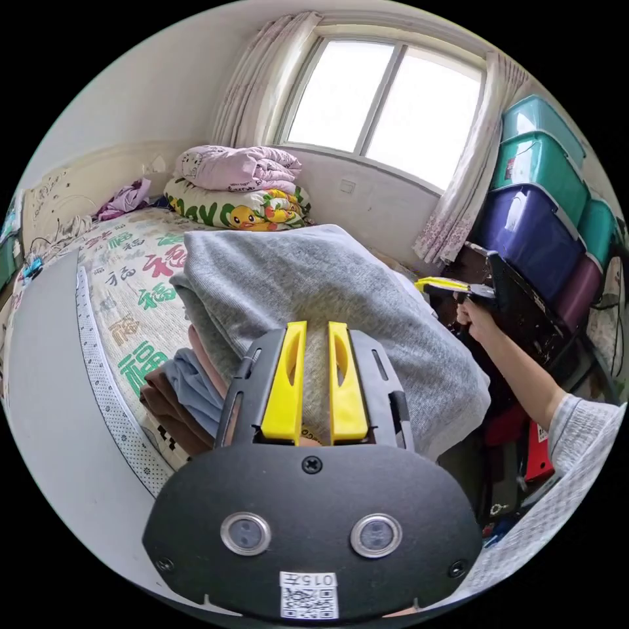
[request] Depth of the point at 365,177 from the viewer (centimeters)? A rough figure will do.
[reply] It's 108 cm away.
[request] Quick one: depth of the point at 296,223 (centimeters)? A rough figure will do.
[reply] 115 cm, roughly.
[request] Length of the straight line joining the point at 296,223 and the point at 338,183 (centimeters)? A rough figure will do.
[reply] Straight line: 49 cm.
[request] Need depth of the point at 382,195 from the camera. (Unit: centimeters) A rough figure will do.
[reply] Roughly 110 cm from the viewpoint.
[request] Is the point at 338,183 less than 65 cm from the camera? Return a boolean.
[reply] false
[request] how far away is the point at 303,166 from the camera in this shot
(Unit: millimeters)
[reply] Roughly 1185 mm from the viewpoint.
